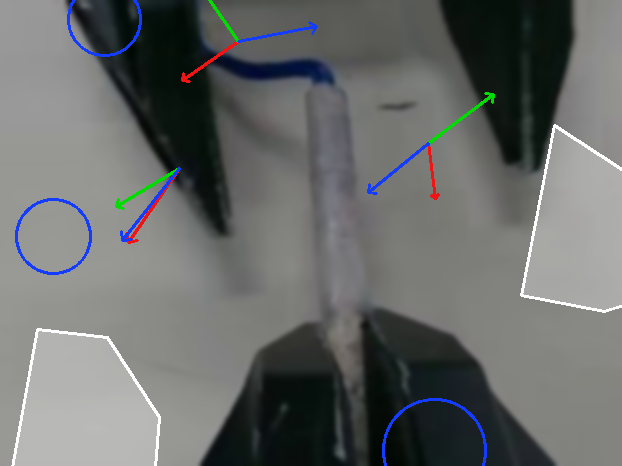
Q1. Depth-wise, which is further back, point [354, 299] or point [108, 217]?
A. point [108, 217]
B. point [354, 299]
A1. A

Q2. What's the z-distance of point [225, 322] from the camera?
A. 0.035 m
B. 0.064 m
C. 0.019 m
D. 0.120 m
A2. D

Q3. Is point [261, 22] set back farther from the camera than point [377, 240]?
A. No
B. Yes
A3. B

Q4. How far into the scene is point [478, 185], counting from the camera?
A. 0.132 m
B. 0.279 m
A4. A

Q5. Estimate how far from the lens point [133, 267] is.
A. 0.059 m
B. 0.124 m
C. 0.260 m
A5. B

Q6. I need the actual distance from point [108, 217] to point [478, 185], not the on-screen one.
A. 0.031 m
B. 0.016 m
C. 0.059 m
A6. C

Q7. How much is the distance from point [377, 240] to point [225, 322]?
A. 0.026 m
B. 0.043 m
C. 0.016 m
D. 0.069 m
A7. A

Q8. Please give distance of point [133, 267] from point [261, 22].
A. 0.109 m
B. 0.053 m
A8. B

